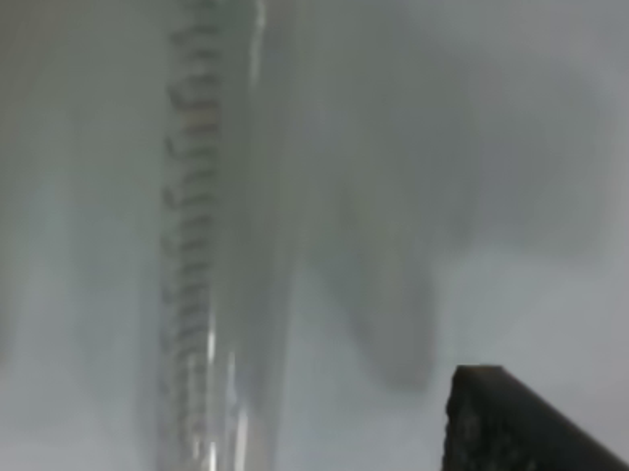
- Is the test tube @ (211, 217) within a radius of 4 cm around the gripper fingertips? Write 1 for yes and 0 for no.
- 1
